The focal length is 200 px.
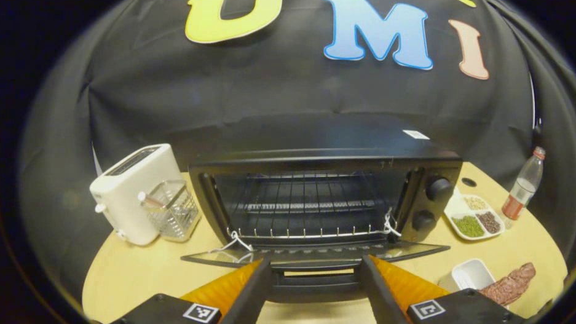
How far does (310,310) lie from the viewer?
0.186 meters

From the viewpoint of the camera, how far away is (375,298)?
8.2 cm

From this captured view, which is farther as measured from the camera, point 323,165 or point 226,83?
point 226,83

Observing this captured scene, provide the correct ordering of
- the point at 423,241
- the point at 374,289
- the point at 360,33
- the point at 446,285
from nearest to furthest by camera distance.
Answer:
the point at 374,289 < the point at 446,285 < the point at 423,241 < the point at 360,33

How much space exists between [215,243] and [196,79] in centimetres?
48.6

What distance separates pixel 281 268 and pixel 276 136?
198mm

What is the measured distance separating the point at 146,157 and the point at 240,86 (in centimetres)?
31.6

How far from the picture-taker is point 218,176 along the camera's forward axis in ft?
0.791

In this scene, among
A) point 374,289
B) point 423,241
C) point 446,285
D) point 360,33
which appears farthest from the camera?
point 360,33

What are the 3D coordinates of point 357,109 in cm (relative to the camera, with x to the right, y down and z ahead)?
(19.1, -17.3, 51.3)

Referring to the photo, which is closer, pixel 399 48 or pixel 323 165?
pixel 323 165

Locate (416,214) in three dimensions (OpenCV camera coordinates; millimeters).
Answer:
(181, 82, 226)

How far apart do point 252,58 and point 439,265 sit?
66.3 cm

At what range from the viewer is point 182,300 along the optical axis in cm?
6.6

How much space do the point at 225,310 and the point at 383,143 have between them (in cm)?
24.7

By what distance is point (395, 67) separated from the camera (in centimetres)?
44.7

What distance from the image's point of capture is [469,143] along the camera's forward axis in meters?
0.521

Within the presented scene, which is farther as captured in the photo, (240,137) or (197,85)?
(197,85)

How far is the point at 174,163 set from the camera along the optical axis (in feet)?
1.469

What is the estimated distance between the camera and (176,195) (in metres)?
0.324

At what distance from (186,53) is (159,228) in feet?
1.722

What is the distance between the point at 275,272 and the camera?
13.6 centimetres

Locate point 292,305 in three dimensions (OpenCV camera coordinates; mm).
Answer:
(-1, 216, 197)
